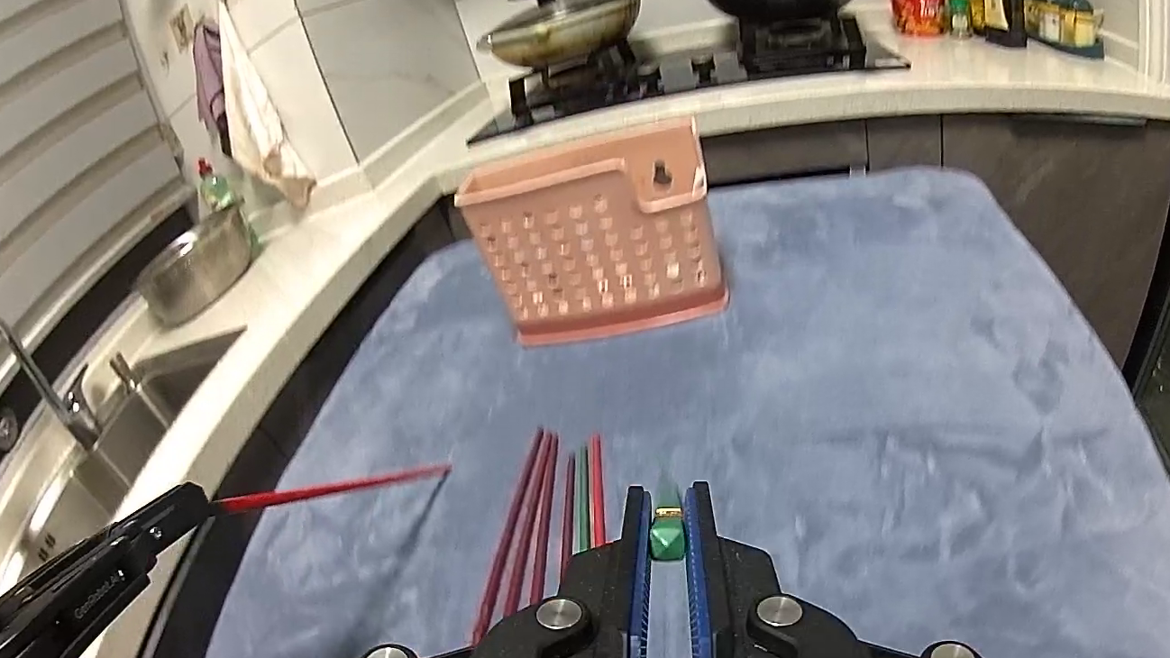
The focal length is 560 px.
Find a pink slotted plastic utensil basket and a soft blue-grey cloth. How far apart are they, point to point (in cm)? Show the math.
Pink slotted plastic utensil basket: pixel (593, 234), depth ≈ 40.5 cm
Soft blue-grey cloth: pixel (899, 409), depth ≈ 34.0 cm
Difference across the image ≈ 24.1 cm
Depth difference = 40.5 − 34.0 = 6.5 cm
Total distance = √(difference across the image² + depth difference²) = √(24.1² + 6.5²) = 25.0 cm
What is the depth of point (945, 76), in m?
0.690
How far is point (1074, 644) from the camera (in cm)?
19.8
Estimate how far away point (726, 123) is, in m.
0.737
